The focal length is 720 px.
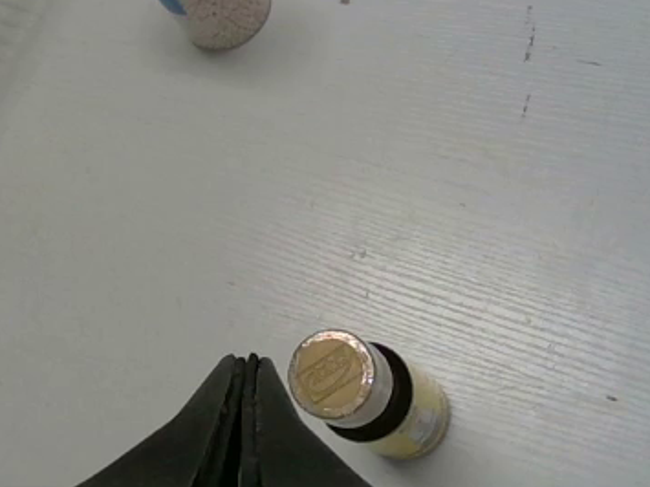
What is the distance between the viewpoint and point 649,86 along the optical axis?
376mm

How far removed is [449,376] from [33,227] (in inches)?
10.84

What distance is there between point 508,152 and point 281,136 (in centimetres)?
12.7

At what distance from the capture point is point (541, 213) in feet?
1.22

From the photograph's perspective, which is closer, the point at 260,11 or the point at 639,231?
the point at 639,231

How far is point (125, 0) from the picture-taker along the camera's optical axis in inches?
19.04

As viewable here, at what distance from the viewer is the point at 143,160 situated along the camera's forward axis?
44.2cm

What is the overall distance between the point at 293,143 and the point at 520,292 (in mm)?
152

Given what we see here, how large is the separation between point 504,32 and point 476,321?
0.529ft

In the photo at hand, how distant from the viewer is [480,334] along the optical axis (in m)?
0.36

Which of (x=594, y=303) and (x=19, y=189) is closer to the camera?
(x=594, y=303)

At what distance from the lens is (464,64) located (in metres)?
0.41

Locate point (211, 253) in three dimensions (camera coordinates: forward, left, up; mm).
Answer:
(411, 66, -6)

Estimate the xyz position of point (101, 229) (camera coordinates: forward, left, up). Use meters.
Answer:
(0.435, 0.138, 0.008)

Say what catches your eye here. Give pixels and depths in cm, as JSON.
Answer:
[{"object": "yellow bottle", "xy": [368, 394], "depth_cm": 21.3}]

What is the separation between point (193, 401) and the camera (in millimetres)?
114

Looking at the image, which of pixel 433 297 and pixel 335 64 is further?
pixel 335 64

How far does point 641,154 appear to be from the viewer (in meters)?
0.37
